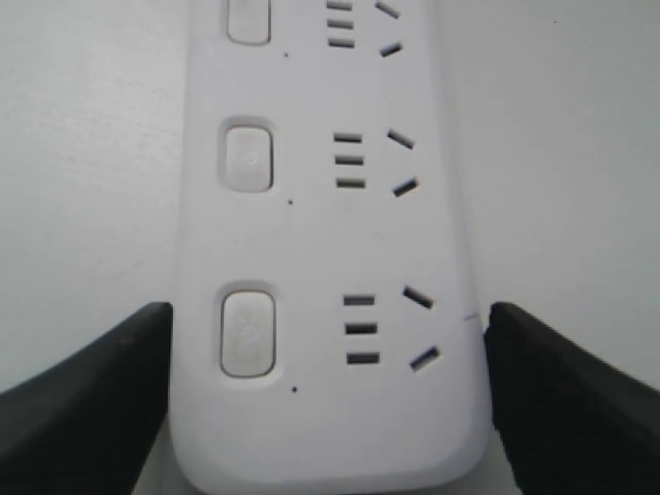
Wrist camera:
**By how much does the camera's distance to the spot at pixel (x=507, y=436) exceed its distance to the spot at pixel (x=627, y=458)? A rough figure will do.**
4 centimeters

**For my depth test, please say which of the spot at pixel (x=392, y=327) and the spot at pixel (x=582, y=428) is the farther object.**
the spot at pixel (x=392, y=327)

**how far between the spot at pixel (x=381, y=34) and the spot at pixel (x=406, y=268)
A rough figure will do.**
7 centimeters

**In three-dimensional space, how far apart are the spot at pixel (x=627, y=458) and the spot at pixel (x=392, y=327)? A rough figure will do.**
5 centimeters

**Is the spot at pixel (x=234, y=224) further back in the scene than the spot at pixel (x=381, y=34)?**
no

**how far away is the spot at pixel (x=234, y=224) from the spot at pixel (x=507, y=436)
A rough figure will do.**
7 centimeters

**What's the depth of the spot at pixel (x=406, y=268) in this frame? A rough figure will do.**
12 centimeters

